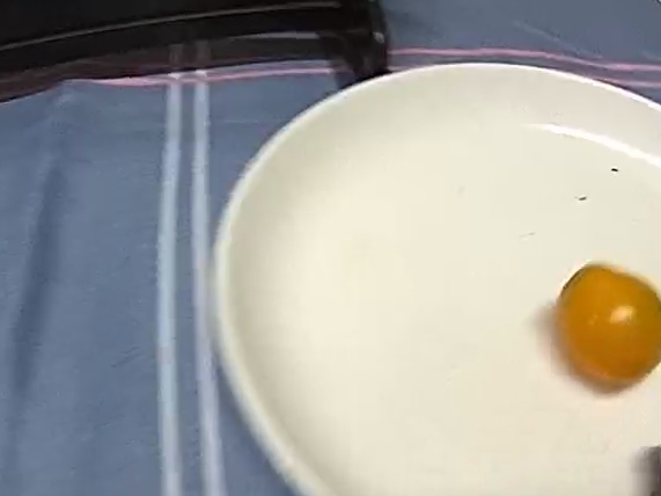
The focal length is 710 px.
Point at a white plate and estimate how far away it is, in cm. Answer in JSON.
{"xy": [405, 234], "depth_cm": 27.4}
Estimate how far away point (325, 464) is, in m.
0.20
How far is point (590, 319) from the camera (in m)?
0.22
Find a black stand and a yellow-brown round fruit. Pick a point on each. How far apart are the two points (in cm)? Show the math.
Black stand: pixel (277, 9), depth: about 31.3 cm
Yellow-brown round fruit: pixel (611, 318), depth: about 22.2 cm
Difference across the image: about 19.7 cm
Depth difference = 31.3 - 22.2 = 9.1 cm
Distance = sqrt(difference across the image^2 + depth difference^2) = sqrt(19.7^2 + 9.1^2) = 21.7 cm
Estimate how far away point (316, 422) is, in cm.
21.2
